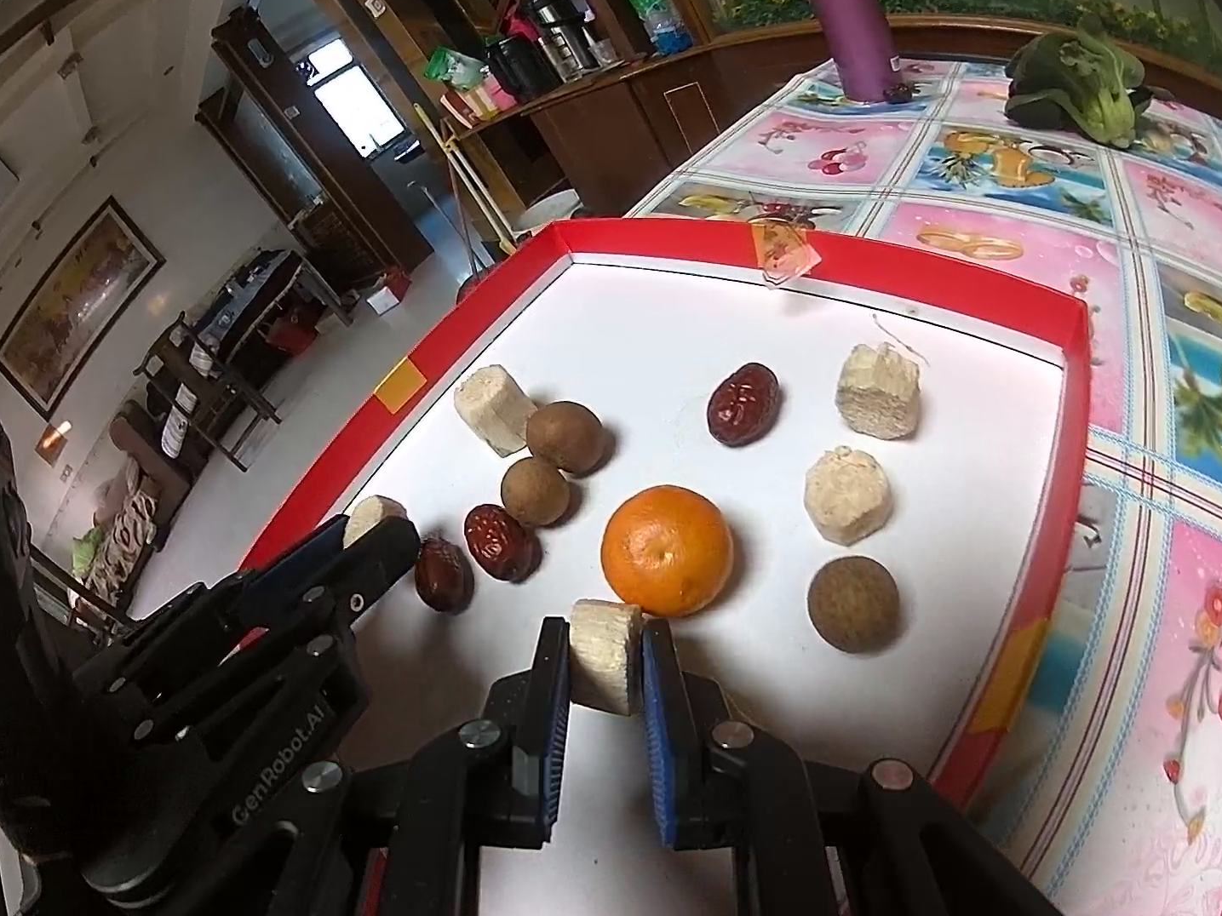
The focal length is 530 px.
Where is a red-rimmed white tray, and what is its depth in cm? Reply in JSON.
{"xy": [628, 319], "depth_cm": 22.3}
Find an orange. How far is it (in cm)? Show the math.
Position in the image: (665, 546)
Edges: (608, 522), (726, 578)
Size in the image = √((726 - 608)² + (578 - 522)²) = 131 px
True size ≈ 3.1 cm
Distance from the camera = focal length · true size / size in the image = 530 · 3.1 / 131 = 12.5 cm
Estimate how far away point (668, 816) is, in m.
0.06
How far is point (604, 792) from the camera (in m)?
0.12
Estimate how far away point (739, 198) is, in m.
0.27
